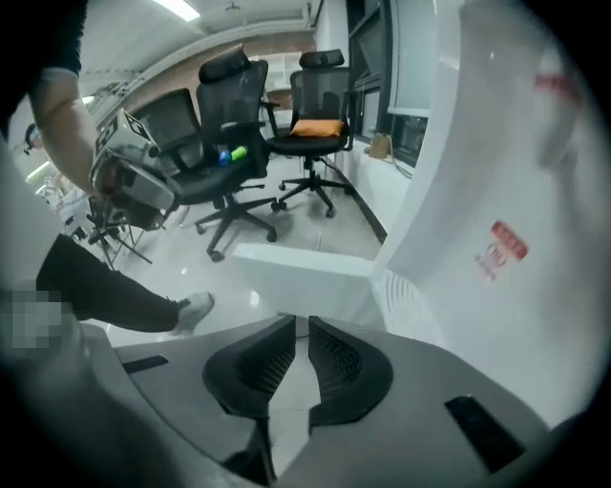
(1) Of the orange cushion located at (317,127) and point (236,319), which lies nearer to the camera?
(A) the orange cushion located at (317,127)
(B) point (236,319)
Solution: (B)
(2) How far away from the viewer does point (263,219) sit?
(A) 48.3 cm
(B) 214.2 cm
(C) 101.7 cm
Solution: (C)
(3) Tell me if point (212,291) is farther away than point (324,205).
(A) Yes
(B) No
Solution: (B)
